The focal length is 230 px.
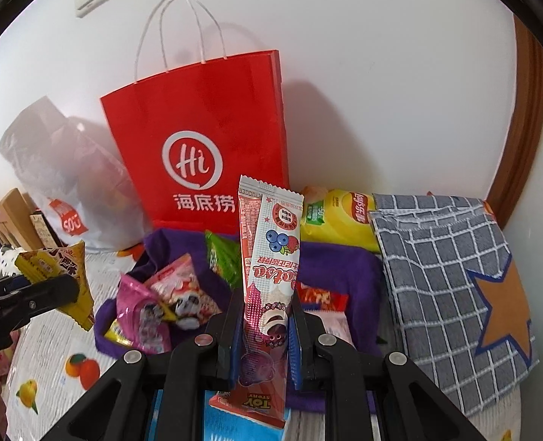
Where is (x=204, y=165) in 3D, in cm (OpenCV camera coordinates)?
(-8.0, -6.7, 27.0)

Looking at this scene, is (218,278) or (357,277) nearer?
(357,277)

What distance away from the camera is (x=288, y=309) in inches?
3.80

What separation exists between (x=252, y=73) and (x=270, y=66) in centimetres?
1.9

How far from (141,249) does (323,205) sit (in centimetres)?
32.6

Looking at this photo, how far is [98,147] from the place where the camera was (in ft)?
0.988

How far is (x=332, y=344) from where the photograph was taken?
0.237 ft

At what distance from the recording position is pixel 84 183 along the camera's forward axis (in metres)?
0.270

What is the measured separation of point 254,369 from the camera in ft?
0.288

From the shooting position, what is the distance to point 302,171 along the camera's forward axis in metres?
0.395

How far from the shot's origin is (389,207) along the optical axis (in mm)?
325

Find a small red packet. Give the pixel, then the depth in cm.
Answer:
(321, 296), 26.1 cm

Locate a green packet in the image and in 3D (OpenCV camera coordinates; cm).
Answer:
(222, 258), at (-6.1, 4.8, 28.6)

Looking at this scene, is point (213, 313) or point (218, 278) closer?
point (213, 313)

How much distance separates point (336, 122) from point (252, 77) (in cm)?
18.9

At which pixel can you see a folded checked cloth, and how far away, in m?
(449, 277), 0.251 m

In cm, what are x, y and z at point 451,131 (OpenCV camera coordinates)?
(31.8, -16.5, 29.7)

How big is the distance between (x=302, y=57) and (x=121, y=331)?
1.450ft

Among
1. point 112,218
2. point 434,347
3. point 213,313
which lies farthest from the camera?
point 112,218

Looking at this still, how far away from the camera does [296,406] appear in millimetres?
163
